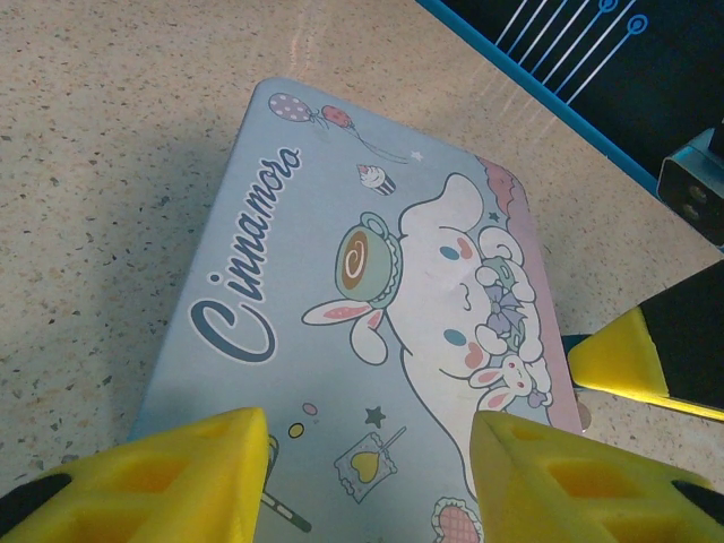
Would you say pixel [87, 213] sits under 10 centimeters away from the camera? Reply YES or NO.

NO

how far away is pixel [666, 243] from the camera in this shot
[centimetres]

Around 39.7 centimeters

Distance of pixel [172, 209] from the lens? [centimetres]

Around 21.6 centimeters

